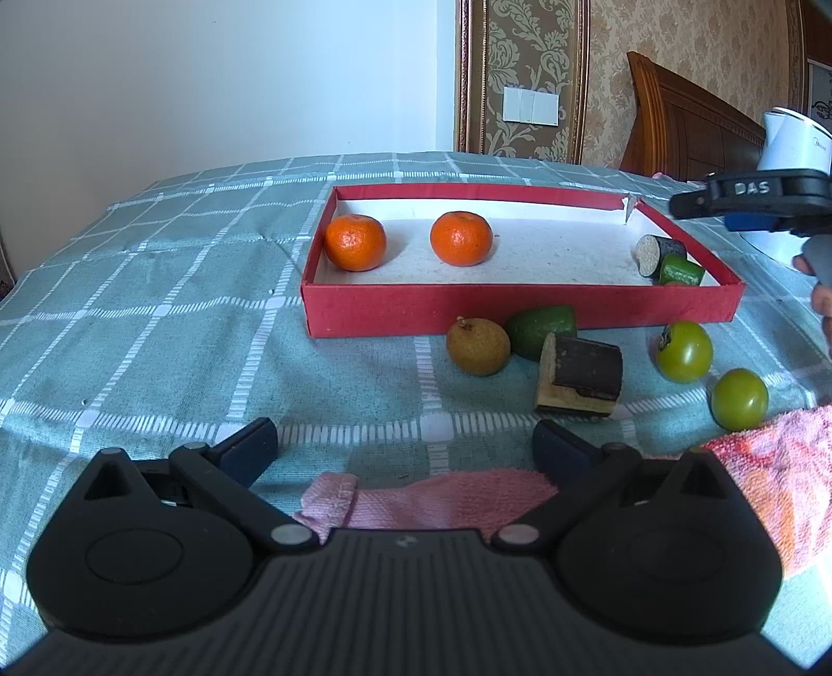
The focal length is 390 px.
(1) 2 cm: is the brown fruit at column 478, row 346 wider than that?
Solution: yes
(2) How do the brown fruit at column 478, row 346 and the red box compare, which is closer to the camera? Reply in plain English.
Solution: Of the brown fruit at column 478, row 346 and the red box, the lower depth value goes to the brown fruit.
